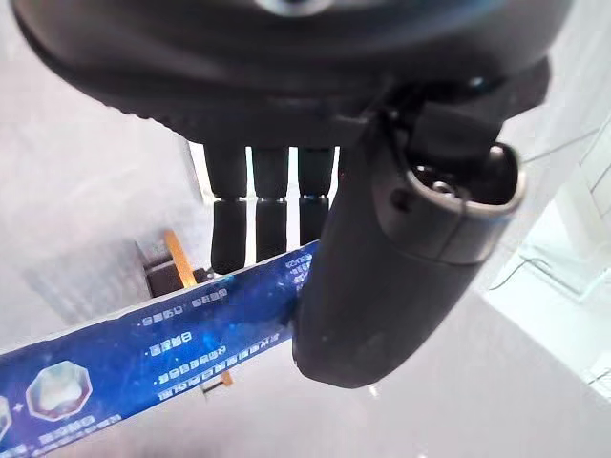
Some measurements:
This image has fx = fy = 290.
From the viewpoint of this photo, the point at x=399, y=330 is 65 millimetres away.
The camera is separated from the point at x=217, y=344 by 100 millimetres.
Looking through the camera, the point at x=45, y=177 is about 281 millimetres away.
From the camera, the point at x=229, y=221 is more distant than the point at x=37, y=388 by 60 millimetres.
